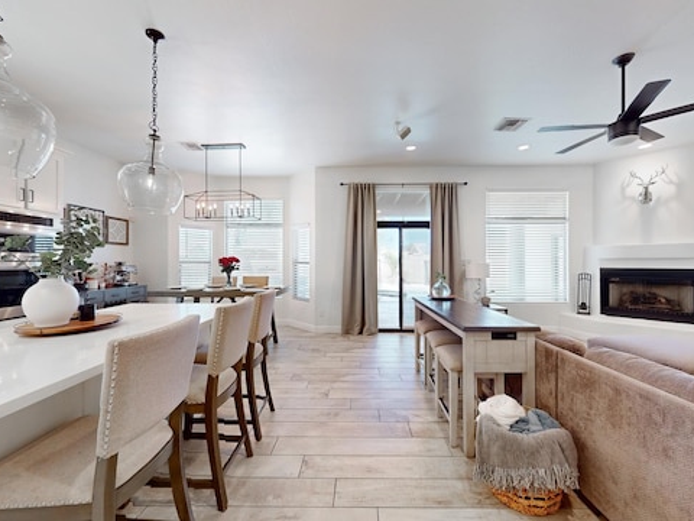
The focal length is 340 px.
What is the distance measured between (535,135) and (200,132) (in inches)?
162

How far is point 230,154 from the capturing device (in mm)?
5062

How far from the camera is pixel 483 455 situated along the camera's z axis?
1691 millimetres

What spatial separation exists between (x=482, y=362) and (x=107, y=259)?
5.43 metres

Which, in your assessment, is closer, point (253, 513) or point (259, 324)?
point (253, 513)

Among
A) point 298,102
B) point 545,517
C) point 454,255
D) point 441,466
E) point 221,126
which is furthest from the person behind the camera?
point 454,255

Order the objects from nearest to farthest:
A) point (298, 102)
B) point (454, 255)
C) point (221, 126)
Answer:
point (298, 102) → point (221, 126) → point (454, 255)

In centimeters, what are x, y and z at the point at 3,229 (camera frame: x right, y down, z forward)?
(-313, -29, 319)

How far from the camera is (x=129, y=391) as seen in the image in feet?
3.29

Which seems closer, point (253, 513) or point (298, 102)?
point (253, 513)

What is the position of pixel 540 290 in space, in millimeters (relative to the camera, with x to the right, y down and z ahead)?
(3243, 495, 5676)

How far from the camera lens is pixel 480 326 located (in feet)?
6.91

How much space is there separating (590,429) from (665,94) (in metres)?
3.34

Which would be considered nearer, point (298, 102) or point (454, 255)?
point (298, 102)

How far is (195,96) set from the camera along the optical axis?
325 cm

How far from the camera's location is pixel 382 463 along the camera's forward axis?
6.87 feet

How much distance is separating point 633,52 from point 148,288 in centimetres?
663

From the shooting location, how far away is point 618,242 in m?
5.22

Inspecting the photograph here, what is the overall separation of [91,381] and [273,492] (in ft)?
3.59

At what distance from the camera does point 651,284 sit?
4.97 meters

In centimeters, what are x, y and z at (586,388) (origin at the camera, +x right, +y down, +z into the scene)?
(117, 62, 165)

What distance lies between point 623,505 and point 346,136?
4061 millimetres

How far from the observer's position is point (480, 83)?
2.99 meters
